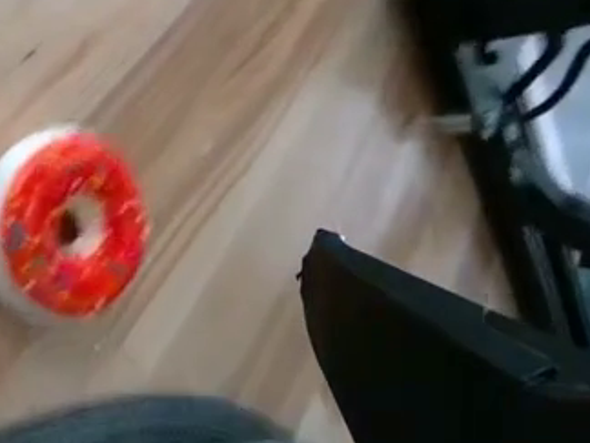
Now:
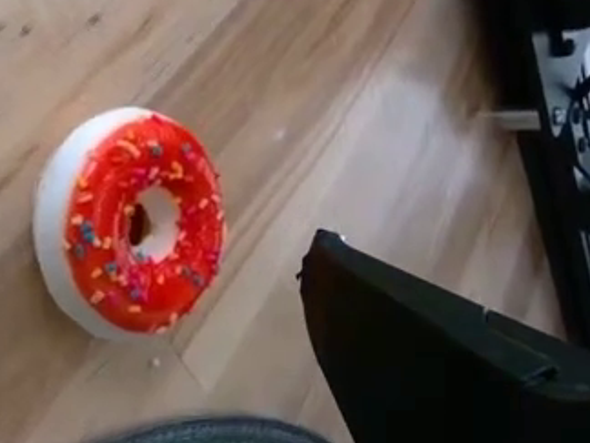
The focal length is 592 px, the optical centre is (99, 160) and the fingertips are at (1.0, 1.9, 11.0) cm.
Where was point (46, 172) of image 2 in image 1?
out of view
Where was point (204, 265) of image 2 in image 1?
[128, 259]
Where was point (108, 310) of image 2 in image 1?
[41, 299]
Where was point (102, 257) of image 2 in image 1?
[33, 254]
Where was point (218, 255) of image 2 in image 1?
[144, 251]
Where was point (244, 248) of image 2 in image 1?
[179, 246]
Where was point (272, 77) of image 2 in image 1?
[198, 96]
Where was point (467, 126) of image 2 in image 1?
[405, 131]
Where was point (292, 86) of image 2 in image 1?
[220, 103]
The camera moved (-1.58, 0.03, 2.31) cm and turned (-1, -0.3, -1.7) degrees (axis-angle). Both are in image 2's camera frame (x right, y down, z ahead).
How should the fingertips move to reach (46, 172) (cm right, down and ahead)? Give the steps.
Match in image 1: out of view, so can't triangulate
Depth by eye ≈ 11.9 cm
Right of the camera = (x − centre x) × depth ÷ focal length = (46 − 99) × 11.9 ÷ 592 = -1.1 cm
Down from the camera = (y − centre y) × depth ÷ focal length = (172 − 160) × 11.9 ÷ 592 = 0.2 cm
Offset = (right, down, depth) − fingertips = (-1.1, 0.2, 11.9) − (1.0, 1.9, 11.0) = (-2.1, -1.7, 0.9) cm
Would the fingertips close on that exact spot? maybe
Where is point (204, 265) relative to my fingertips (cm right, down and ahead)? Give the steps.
Match in image 1: (128, 259)
Lens distortion: small
Without the rotation = (128, 259) rotated by (1, 0.3, 1.7) degrees = (128, 249)
Parallax in x = 128 − 204 = -76 px
Pixels from centre = 128 − 99 = 29 px
Depth = (focal length × move right − pixels from centre × move ahead) ÷ parallax = (592 × (-1.58) − 29 × 2.31) ÷ (-76) = (-935.36 − 66.99) ÷ (-76) = -1002.35 ÷ (-76) = 13.2 cm
Right of the camera = (x − centre x) × depth ÷ focal length = (204 − 99) × 13.2 ÷ 592 = 2.3 cm
Down from the camera = (y − centre y) × depth ÷ focal length = (265 − 160) × 13.2 ÷ 592 = 2.3 cm
Offset = (right, down, depth) − fingertips = (2.3, 2.3, 13.2) − (1.0, 1.9, 11.0) = (1.3, 0.4, 2.2) cm
Would the fingertips close on that exact spot? no
